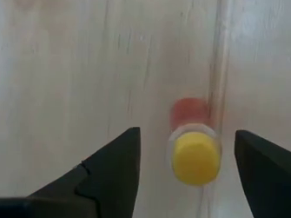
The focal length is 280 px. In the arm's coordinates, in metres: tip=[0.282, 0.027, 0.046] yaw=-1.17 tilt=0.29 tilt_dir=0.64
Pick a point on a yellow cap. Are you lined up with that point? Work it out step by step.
Yellow cap: pixel (195, 153)
Spot straight below the gripper: (189, 140)
Offset right in the image ≈ 0.001 m
Offset up in the image ≈ 0.001 m
Image right, in the arm's axes = (cos(yaw), sin(yaw)) = (cos(-1.17), sin(-1.17)) = (0.390, -0.921)
Image up, in the arm's axes = (-sin(yaw), cos(yaw)) = (0.921, 0.390)
Move = offset right × image right + offset up × image up = 0.001 × (0.390, -0.921) + 0.001 × (0.921, 0.390) = (0.001, -0.001) m
Goal = tip + move = (0.282, 0.027) + (0.001, -0.001) = (0.283, 0.026) m
Distance to move = √(0.001² + (-0.001)²) = 0.001 m
Lined up (within 0.02 m)? 0.001 < 0.02, so yes
